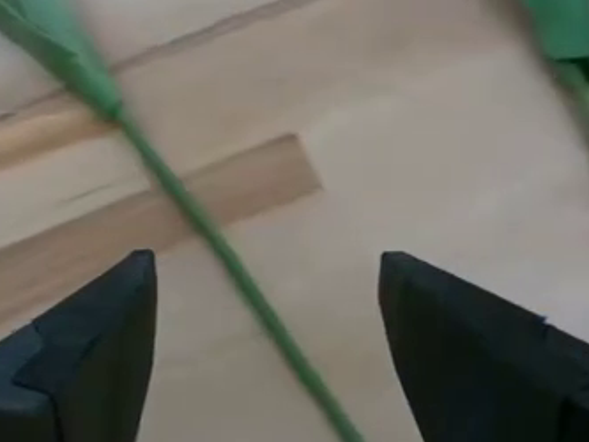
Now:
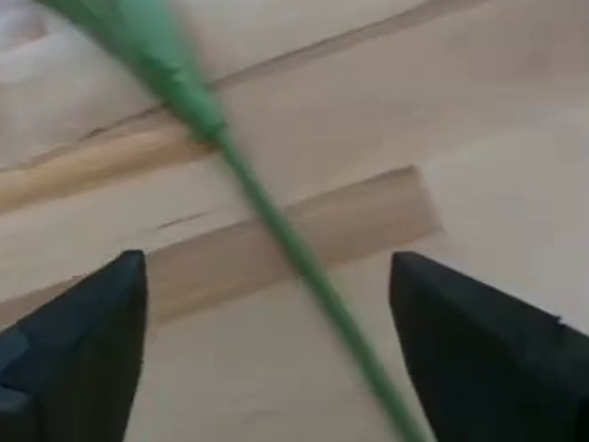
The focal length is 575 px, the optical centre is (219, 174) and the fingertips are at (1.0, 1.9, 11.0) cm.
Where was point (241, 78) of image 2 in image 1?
[137, 62]
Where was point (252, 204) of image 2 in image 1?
[153, 174]
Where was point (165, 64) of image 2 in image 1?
[66, 51]
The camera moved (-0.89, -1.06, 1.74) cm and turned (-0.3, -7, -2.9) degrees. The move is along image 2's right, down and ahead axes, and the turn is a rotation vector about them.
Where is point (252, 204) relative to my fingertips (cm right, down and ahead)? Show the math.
Match in image 1: (153, 174)
Lens distortion: small
Corrected for the turn = (153, 174) rotated by (0.3, 7, 2.9) degrees = (224, 169)
Shift in y = 169 - 204 = -35 px
Pixels from centre = 169 - 174 = -5 px
Depth = (focal length * move down - pixels from centre * move ahead) / shift = (575 * (-1.06) - (-5) * 1.74) / (-35) = (-609.5 - (-8.7)) / (-35) = -600.8 / (-35) = 17.2 cm
Right of the camera = (x - centre x) * depth / focal length = (252 - 219) * 17.2 / 575 = 1.0 cm
Down from the camera = (y - centre y) * depth / focal length = (204 - 174) * 17.2 / 575 = 0.9 cm
Offset = (right, down, depth) - fingertips = (1.0, 0.9, 17.2) - (1.0, 1.9, 11.0) = (0.0, -1.0, 6.2) cm
If I closed now, would that point be between the fingertips? no
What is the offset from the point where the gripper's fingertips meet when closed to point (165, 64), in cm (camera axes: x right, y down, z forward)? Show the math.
Match in image 1: (66, 51)
Lens distortion: small
Corrected for the turn = (66, 51) rotated by (0.3, 7, 2.9) degrees = (145, 45)
Shift in x = 145 - 165 = -20 px
Pixels from centre = 145 - 219 = -74 px
Depth = (focal length * move right - pixels from centre * move ahead) / shift = (575 * (-0.89) - (-74) * 1.74) / (-20) = (-511.75 - (-128.76)) / (-20) = -382.99 / (-20) = 19.1 cm
Right of the camera = (x - centre x) * depth / focal length = (165 - 219) * 19.1 / 575 = -1.8 cm
Down from the camera = (y - centre y) * depth / focal length = (64 - 174) * 19.1 / 575 = -3.7 cm
Offset = (right, down, depth) - fingertips = (-1.8, -3.7, 19.1) - (1.0, 1.9, 11.0) = (-2.8, -5.6, 8.1) cm
If I closed now, would that point be between the fingertips? no
